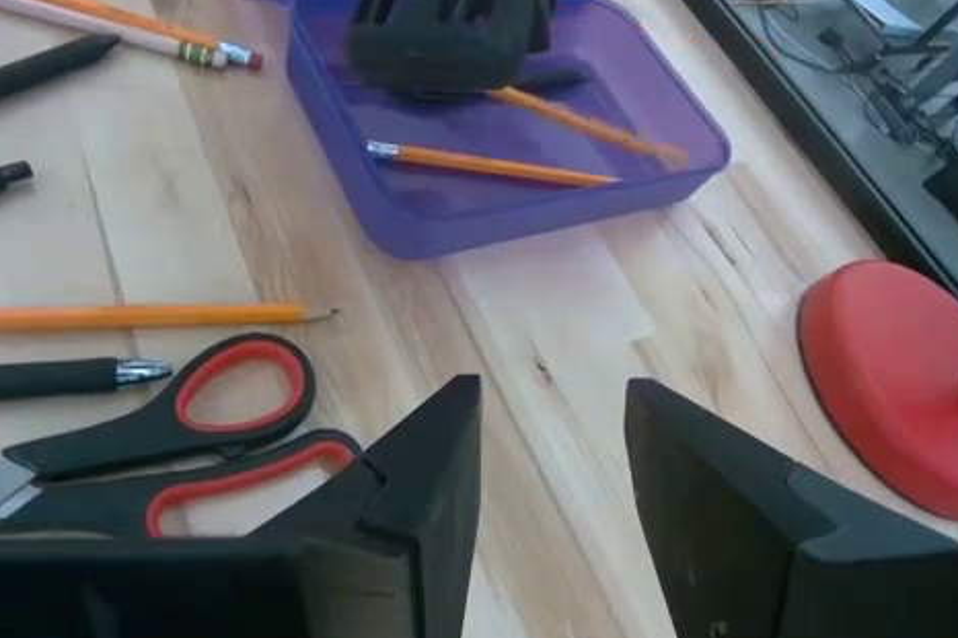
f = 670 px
Which of the red-handled scissors at x=13, y=490 or the pencil at x=247, y=56 would a ball rolled straight from the camera at constant speed hit first, if aimed at each in turn?
the red-handled scissors
If someone said the pencil at x=247, y=56 is to the right of the red-handled scissors at x=13, y=490 in this photo, would they be wrong?
no
If the red-handled scissors at x=13, y=490 were in the middle of the frame, which direction, left or right, would the camera turn to put the pencil at x=247, y=56 there instead?
right
